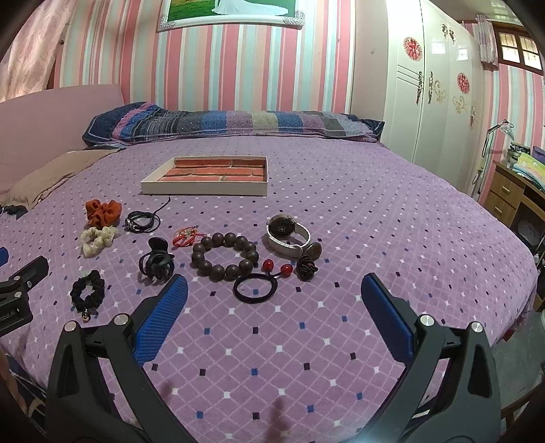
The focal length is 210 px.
After mirroring the image left-to-right, which would appear higher, the watch at x=281, y=226 or the white wardrobe at x=430, y=90?
A: the watch
B: the white wardrobe
Answer: B
Once the picture is rotated 180 degrees, which would have the larger top-origin y pixel value, the orange scrunchie at x=105, y=214 or the white wardrobe at x=430, y=90?
A: the white wardrobe
B: the orange scrunchie
Answer: A
If a tool must reach the white wardrobe at x=430, y=90 from the side facing the watch at x=281, y=226, is that left or right, from the camera's view?
A: right
B: left
Answer: B
If sunlight bounced off a mirror at the white wardrobe at x=430, y=90 and landed on the orange scrunchie at x=105, y=214, which way in the frame would the reflected light travel, left or right?
A: right
B: left
Answer: B
An arrow drawn on the photo from the orange scrunchie at x=105, y=214 to the watch at x=281, y=226 points which way horizontally, right or left?
A: right
B: left
Answer: A
